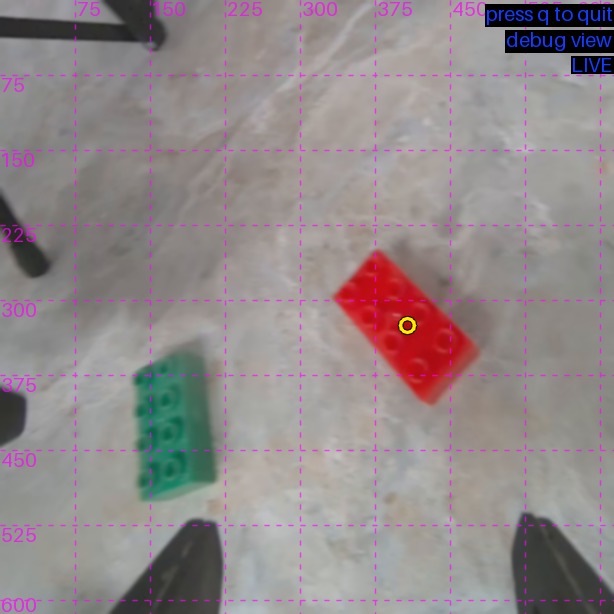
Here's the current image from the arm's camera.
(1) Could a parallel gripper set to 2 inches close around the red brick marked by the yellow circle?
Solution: Yes.
